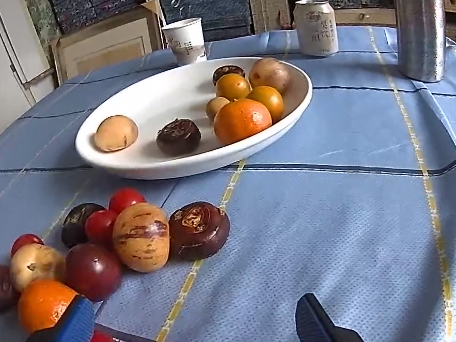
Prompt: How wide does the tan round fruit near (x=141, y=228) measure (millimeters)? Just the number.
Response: 34

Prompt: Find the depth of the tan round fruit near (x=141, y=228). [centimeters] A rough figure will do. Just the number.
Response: 18

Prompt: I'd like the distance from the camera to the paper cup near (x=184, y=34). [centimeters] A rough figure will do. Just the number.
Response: 48

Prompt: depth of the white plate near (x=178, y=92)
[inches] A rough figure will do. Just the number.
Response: 16

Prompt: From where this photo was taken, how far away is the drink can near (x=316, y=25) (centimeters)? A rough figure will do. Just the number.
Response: 39

